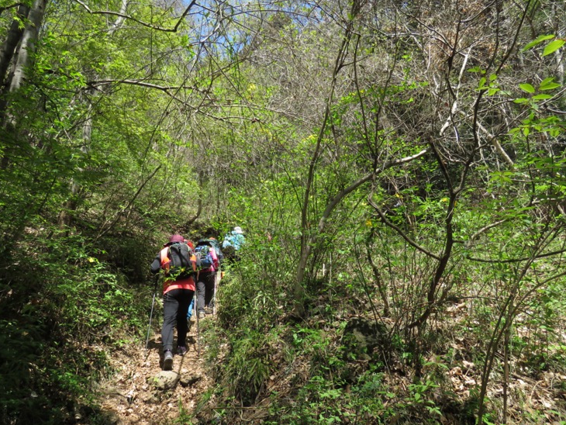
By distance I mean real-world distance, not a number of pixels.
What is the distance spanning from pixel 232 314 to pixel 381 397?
2.96 meters

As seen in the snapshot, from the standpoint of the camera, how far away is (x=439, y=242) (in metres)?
3.58

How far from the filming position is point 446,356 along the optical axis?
3320 mm

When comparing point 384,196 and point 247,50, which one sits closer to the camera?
point 247,50

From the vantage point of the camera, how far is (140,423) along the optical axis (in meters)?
4.00

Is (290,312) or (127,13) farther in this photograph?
(127,13)

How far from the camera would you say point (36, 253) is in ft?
15.4

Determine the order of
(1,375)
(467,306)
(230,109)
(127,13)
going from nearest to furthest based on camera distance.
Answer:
(1,375) → (467,306) → (230,109) → (127,13)

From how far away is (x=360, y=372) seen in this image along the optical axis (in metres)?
3.49

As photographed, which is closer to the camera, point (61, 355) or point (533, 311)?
point (533, 311)

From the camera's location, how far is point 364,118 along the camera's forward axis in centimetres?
274

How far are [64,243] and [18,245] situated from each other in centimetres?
65

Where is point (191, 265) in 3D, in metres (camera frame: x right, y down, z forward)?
(-1.46, 0.85, 4.98)

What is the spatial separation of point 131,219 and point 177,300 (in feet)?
11.5

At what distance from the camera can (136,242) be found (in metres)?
7.40

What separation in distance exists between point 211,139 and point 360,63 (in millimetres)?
2310

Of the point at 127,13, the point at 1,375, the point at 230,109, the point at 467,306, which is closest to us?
the point at 1,375

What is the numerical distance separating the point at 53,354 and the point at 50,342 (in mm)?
200

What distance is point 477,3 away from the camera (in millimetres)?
3409

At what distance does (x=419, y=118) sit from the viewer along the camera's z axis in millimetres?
4479

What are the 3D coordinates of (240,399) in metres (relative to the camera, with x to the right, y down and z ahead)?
(-0.52, 2.31, 3.89)

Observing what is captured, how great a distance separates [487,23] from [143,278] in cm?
763

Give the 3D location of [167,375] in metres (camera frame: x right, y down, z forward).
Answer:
(-1.67, 2.36, 4.54)
